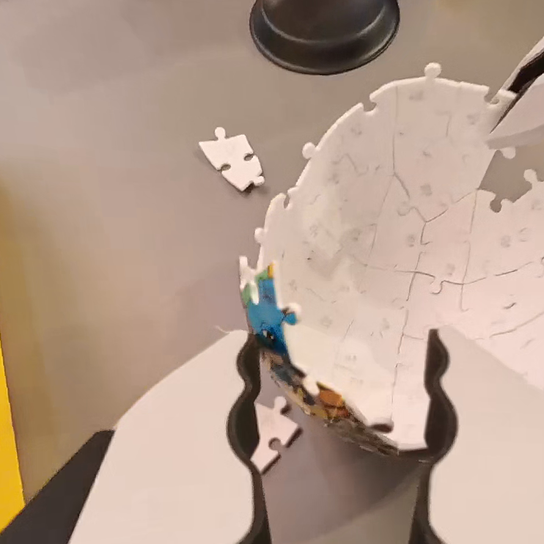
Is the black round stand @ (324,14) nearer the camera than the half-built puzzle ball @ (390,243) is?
No
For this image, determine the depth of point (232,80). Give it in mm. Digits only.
325
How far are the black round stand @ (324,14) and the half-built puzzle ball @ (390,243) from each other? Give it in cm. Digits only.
17.4
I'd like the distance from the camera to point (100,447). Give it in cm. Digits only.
8.8
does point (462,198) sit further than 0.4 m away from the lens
No
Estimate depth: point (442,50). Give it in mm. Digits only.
311
